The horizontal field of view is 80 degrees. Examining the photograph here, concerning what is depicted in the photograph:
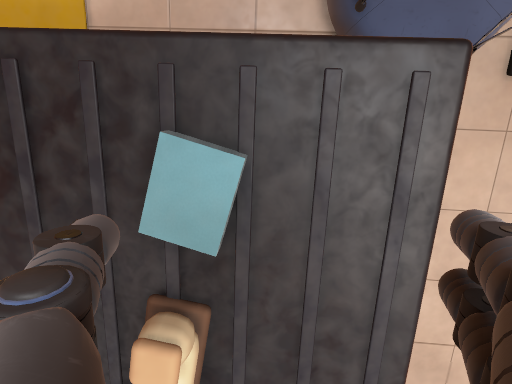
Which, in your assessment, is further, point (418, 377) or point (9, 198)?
point (418, 377)

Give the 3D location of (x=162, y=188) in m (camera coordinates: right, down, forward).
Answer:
(-0.120, -0.004, 0.392)

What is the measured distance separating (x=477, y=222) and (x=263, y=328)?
40.9cm

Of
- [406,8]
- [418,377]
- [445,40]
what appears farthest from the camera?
[418,377]

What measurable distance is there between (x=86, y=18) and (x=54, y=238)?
1265mm

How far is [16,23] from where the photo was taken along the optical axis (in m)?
1.094

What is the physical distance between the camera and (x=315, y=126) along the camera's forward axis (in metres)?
0.393

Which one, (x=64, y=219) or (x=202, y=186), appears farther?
(x=64, y=219)

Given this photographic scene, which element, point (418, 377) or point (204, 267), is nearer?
point (204, 267)

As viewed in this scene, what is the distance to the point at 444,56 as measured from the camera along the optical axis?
362mm

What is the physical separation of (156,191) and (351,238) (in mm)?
272

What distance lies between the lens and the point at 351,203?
415 millimetres

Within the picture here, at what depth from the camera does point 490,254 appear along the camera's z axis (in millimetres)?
104

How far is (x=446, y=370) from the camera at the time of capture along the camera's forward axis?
4.382ft

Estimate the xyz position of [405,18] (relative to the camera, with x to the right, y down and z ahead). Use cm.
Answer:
(41.0, -47.6, 83.8)

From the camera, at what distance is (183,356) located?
40.2 cm

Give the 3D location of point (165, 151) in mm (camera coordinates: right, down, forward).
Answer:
(-113, -50, 380)

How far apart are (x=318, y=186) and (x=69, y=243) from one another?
33.0 centimetres

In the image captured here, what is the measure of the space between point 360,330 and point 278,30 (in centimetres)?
96.6

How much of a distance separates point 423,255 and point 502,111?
962mm

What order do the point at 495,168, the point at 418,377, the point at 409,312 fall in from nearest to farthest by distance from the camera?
the point at 409,312 → the point at 495,168 → the point at 418,377

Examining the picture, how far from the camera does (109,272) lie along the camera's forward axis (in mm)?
463

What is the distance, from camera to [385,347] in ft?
1.532
